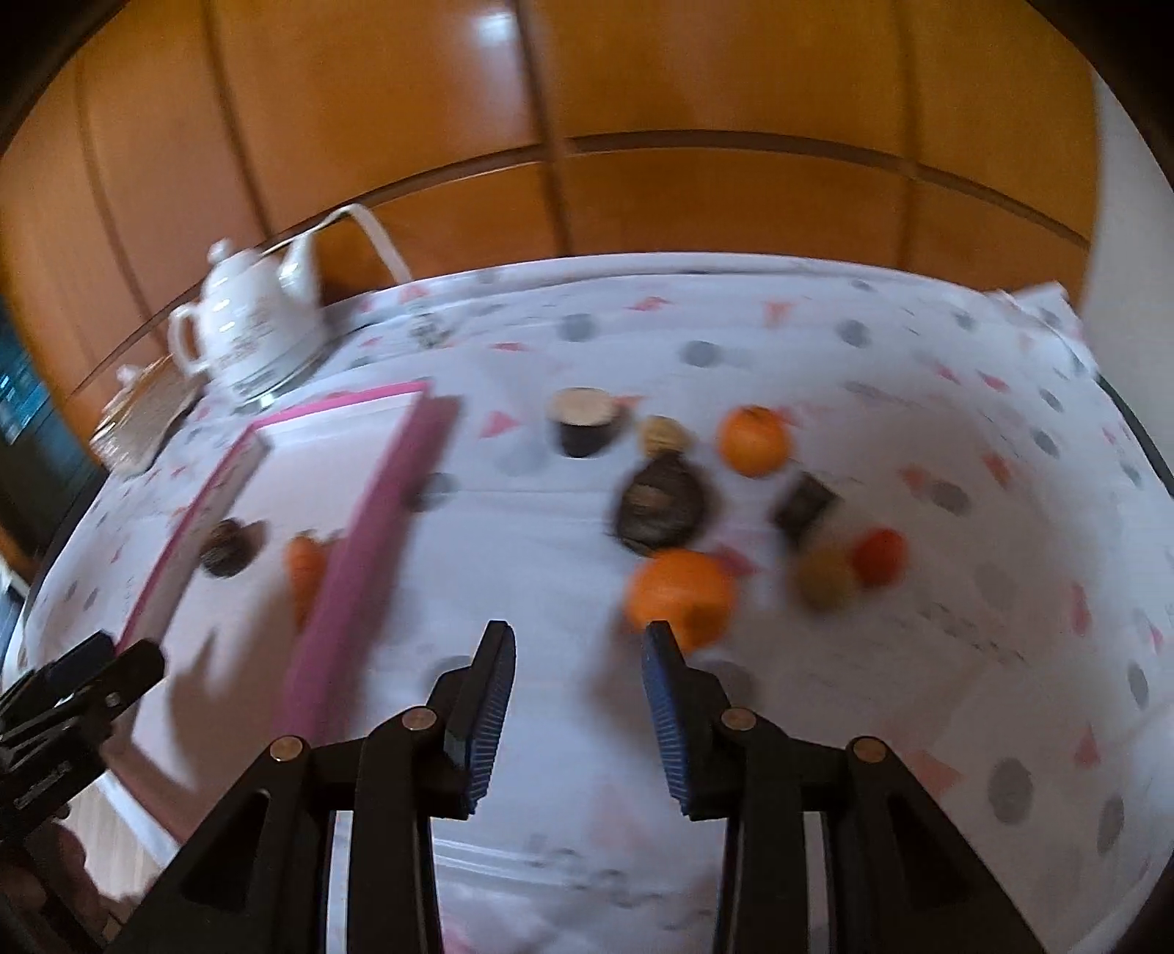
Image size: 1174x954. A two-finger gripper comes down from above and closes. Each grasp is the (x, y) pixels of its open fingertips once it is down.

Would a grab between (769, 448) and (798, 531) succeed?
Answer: No

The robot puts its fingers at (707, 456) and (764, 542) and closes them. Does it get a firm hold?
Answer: No

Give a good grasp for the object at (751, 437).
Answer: [[710, 475], [796, 444]]

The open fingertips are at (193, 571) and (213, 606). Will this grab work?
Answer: No

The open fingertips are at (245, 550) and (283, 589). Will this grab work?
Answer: No

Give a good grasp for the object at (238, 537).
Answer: [[216, 595], [250, 517]]

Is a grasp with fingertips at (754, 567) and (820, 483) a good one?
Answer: Yes

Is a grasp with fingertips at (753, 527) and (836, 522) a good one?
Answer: Yes

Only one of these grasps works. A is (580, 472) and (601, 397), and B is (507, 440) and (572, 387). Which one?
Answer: A

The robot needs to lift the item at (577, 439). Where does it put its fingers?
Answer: [[539, 437], [633, 424]]

